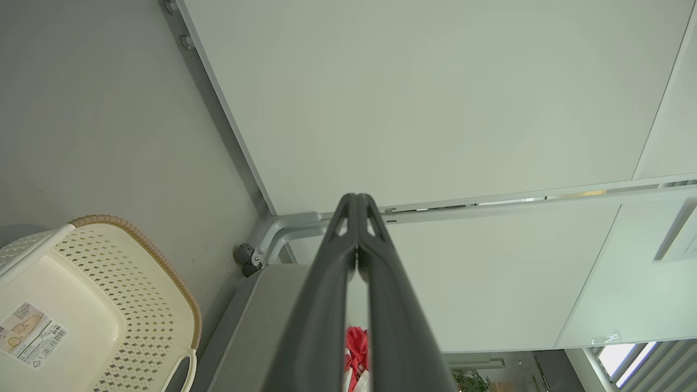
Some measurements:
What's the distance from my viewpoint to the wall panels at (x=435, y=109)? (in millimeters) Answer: 694 millimeters or so.
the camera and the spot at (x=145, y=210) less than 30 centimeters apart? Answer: nope
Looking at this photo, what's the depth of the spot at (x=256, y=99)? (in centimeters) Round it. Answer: It's 72 centimeters away.
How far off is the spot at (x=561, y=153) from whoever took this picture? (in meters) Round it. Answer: It's roughly 0.73 meters from the lens.
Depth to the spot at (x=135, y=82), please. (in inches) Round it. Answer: It's about 22 inches away.
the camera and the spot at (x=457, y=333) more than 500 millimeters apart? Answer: yep
